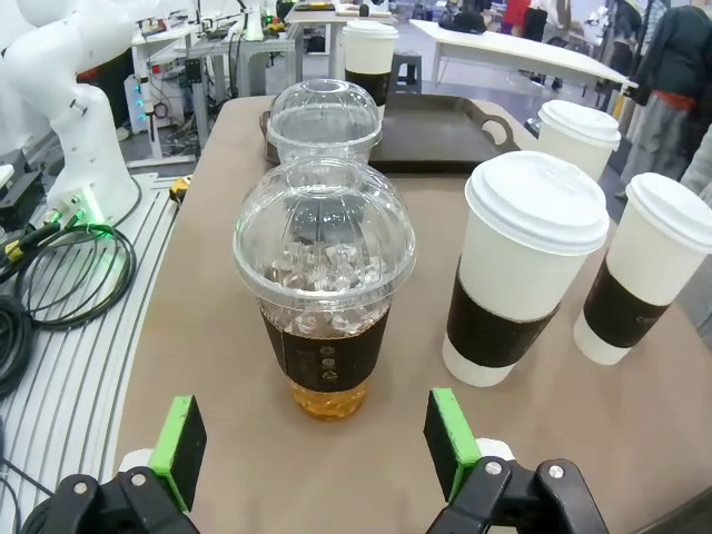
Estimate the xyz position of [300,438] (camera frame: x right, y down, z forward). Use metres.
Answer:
(-0.040, 0.114, 0.267)

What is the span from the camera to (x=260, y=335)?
13.11 inches

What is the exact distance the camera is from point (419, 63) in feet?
10.875

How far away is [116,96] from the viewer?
247.3cm

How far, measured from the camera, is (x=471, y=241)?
9.30 inches

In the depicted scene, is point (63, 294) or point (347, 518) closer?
point (347, 518)

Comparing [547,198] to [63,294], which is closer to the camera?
[547,198]

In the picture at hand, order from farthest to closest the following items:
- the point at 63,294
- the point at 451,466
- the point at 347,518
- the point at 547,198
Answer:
the point at 63,294, the point at 347,518, the point at 547,198, the point at 451,466

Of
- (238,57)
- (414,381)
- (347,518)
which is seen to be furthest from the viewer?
(238,57)

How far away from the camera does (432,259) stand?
415 mm

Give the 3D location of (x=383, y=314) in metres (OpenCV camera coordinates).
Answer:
(0.014, 0.020, 0.213)

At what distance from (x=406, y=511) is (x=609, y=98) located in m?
3.859

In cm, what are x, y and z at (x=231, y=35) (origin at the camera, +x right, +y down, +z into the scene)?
(-68.2, -132.1, 184.7)

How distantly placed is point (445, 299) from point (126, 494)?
1.083ft

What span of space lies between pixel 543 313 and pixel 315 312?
149 mm

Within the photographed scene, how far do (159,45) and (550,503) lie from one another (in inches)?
104.45

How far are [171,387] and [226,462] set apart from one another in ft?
0.260

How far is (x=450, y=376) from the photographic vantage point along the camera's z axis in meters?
0.312

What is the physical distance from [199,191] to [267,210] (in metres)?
0.368

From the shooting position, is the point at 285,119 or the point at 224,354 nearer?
the point at 285,119

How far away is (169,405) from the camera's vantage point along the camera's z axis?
27.7 cm

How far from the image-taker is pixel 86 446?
0.367m

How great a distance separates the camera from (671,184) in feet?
0.804
